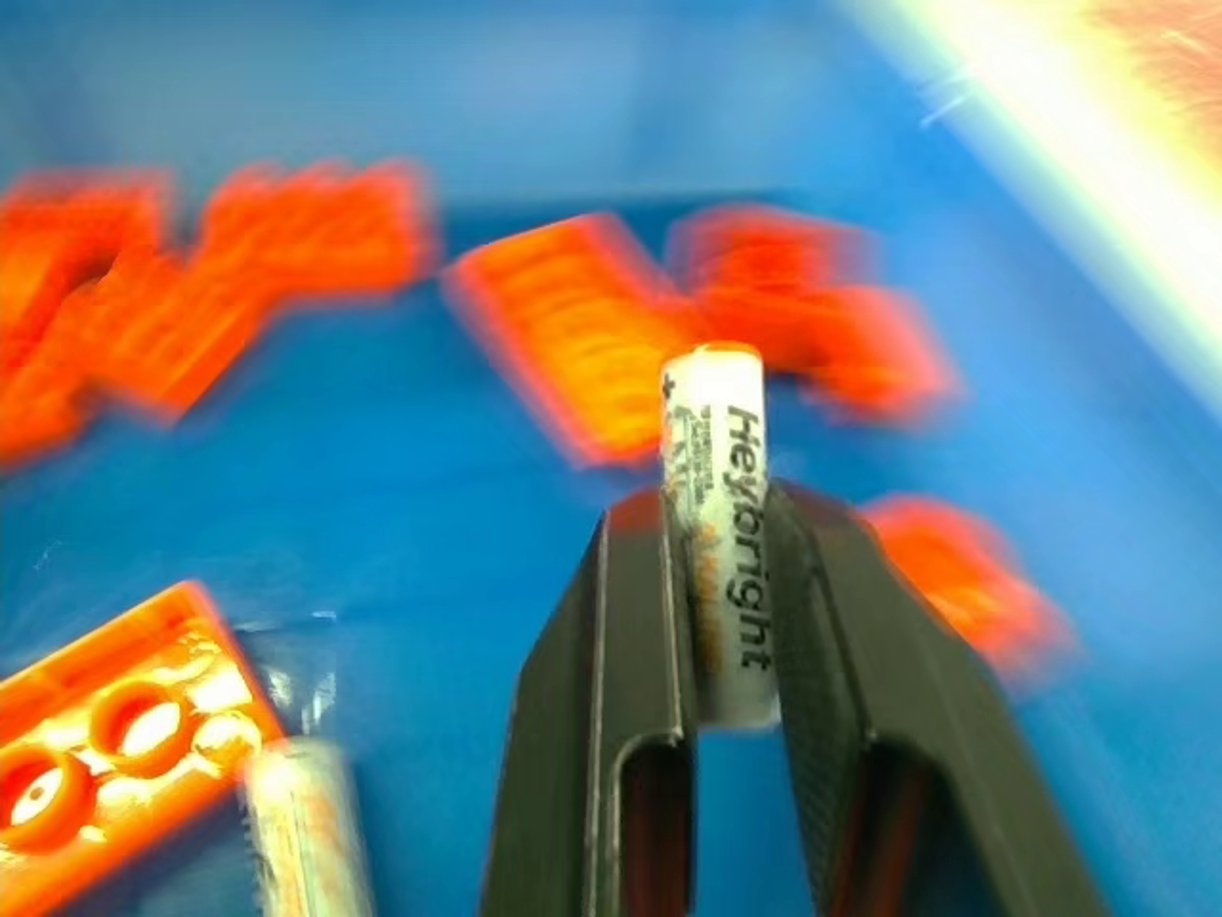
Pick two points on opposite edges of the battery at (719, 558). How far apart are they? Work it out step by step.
Physical size ≈ 4.8 cm
Edges: (709, 344), (727, 728)
Size in pixels = √((727 - 709)² + (728 - 344)²) = 384 px
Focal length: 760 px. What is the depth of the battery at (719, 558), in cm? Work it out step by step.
Depth = focal length × physical size / size in pixels = 760 × 4.8 / 384 = 9.5 cm
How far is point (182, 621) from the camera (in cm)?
12.3
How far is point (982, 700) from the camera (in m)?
0.061
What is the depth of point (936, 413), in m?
0.164
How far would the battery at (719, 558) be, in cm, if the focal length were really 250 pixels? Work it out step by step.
Depth = focal length × physical size / size in pixels = 250 × 4.8 / 384 = 3.1 cm
